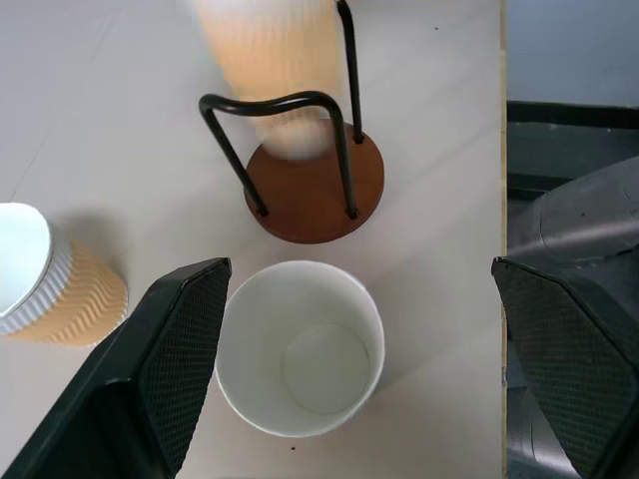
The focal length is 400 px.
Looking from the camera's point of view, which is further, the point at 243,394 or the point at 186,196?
the point at 186,196

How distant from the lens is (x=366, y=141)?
288mm

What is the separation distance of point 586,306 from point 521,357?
0.025 meters

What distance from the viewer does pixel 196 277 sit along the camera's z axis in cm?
8.3

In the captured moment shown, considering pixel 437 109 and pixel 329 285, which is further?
pixel 437 109

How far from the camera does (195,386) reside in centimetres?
7.7

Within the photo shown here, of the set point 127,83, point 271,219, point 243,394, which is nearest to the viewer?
point 243,394

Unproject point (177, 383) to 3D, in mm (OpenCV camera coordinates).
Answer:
(-25, 25, 69)

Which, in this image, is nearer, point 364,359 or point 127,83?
point 364,359

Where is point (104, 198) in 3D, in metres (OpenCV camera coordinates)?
(-0.172, -0.034, 0.312)

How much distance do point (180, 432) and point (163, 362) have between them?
16mm

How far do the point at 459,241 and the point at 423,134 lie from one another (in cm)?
8.9

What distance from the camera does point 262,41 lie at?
171mm

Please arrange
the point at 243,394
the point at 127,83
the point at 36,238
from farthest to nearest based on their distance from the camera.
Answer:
the point at 127,83
the point at 36,238
the point at 243,394

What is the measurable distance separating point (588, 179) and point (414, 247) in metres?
0.244

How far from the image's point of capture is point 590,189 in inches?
14.54

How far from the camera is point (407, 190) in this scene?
27.5 centimetres

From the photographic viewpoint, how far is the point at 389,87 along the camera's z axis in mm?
311

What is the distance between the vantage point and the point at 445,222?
0.860 ft

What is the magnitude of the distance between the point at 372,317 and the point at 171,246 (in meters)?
0.176

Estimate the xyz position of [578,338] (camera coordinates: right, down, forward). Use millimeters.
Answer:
(47, 18, 71)

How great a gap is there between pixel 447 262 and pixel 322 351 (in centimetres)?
9.7

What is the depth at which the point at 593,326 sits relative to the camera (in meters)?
0.067
